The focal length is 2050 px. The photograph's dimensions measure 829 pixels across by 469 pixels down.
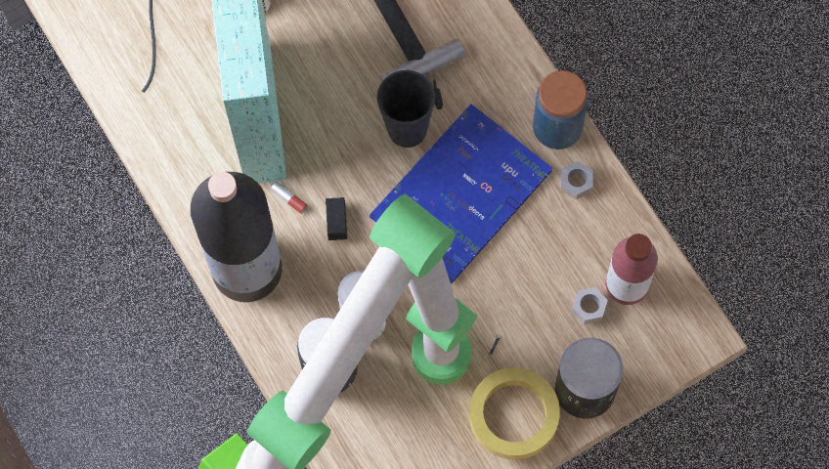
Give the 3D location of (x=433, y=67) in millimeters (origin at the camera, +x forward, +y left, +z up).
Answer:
(2606, -24, 212)

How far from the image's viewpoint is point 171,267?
10.521 feet

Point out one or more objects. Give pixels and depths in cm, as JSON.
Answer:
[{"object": "book", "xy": [471, 184], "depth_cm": 256.6}, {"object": "nut", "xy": [593, 296], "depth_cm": 251.6}]

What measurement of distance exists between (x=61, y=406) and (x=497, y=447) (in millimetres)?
942

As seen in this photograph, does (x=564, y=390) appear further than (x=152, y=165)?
No

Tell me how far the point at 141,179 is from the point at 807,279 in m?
1.140

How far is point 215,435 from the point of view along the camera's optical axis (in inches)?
122.92

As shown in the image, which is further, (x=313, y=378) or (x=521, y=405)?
(x=521, y=405)

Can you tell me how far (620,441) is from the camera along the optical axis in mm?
3113

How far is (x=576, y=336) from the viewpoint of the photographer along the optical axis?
2.514 m

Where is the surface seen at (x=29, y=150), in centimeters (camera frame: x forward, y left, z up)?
(327.0, 61.3, 13.3)

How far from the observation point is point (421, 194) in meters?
2.562

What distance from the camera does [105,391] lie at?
10.320ft

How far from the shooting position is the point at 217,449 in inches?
82.94

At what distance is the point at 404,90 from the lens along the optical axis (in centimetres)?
255.1

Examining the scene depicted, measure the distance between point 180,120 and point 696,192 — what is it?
975 millimetres

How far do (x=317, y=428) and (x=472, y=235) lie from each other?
62.5 centimetres

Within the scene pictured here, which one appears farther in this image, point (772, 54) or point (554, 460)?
point (772, 54)
